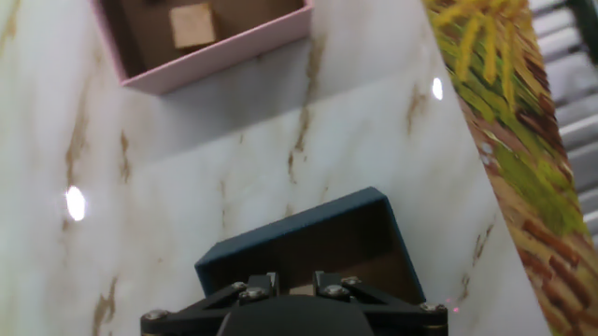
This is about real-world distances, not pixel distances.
What's the spatial distance between the spot at pixel [320, 48] and the spot at pixel [537, 141]? Approx. 20 centimetres
Find the distance between the spot at pixel [536, 240] and the spot at pixel [396, 259]. Approx. 12 centimetres
Please determine how far apart the spot at pixel [538, 201] and the spot at pixel [328, 196] are. Approx. 18 centimetres
Tell me the distance from the camera to the spot at pixel [261, 263]. Approx. 37 centimetres
what is distance of the spot at pixel [537, 141] to the camera Approx. 36 centimetres
